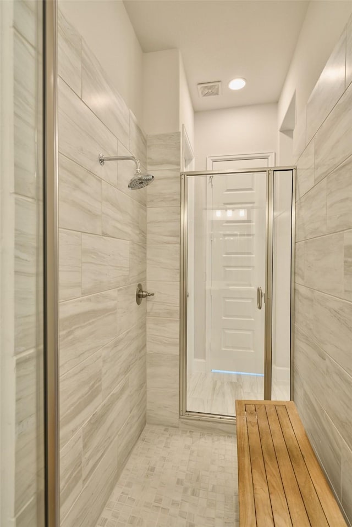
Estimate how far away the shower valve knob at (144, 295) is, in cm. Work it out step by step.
Edge pixels: (139, 283), (139, 304)
Real span: about 13.8 cm
Apparent span = 304 - 283 = 21 px
Focal length: about 290 px
Distance from the camera = focal length * real span / apparent span = 290 * 13.8 / 21 = 190.6 cm
